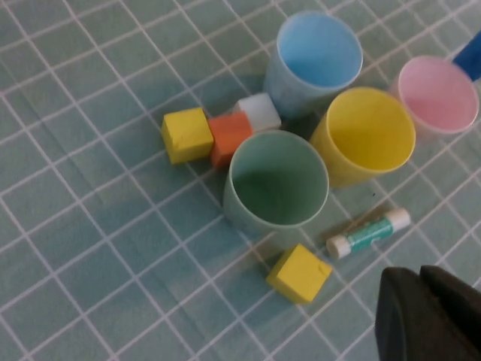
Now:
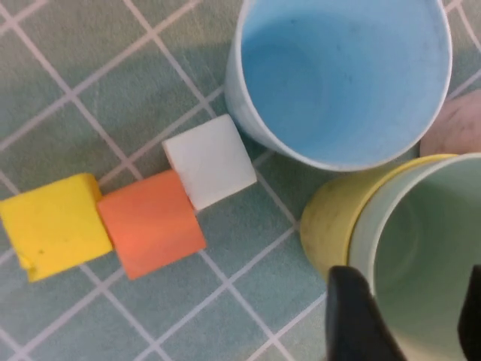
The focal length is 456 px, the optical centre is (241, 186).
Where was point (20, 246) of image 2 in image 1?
[173, 133]
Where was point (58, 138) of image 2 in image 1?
[182, 107]
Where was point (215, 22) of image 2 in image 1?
[257, 65]
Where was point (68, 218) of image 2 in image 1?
[195, 124]
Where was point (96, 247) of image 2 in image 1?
[206, 138]
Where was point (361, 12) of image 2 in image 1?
[325, 45]
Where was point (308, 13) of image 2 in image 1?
[302, 51]
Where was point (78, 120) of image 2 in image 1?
[191, 101]
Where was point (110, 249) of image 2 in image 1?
[213, 140]
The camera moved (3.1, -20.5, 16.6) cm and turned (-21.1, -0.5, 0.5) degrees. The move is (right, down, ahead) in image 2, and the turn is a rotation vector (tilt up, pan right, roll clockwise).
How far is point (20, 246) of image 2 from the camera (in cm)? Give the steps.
Same point in image 1: (173, 133)
Lens distortion: small
Without the rotation = (173, 133) rotated by (21.1, 0.5, -0.5) degrees = (168, -53)
Shift in y = -53 − 246 = -299 px
Pixels from centre = -53 − 186 = -239 px
Depth = (focal length × move down − pixels from centre × move ahead) / shift = (456 × (-20.5) − (-239) × 16.6) / (-299) = (-9348 − (-3967.4)) / (-299) = -5380.6 / (-299) = 18.0 cm
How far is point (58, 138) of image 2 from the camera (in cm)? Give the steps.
Same point in image 1: (182, 107)
Lens distortion: small
Without the rotation = (182, 107) rotated by (21.1, 0.5, -0.5) degrees = (176, -86)
Shift in y = -86 − 138 = -224 px
Pixels from centre = -86 − 186 = -272 px
Depth = (focal length × move down − pixels from centre × move ahead) / shift = (456 × (-20.5) − (-272) × 16.6) / (-224) = (-9348 − (-4515.2)) / (-224) = -4832.8 / (-224) = 21.6 cm
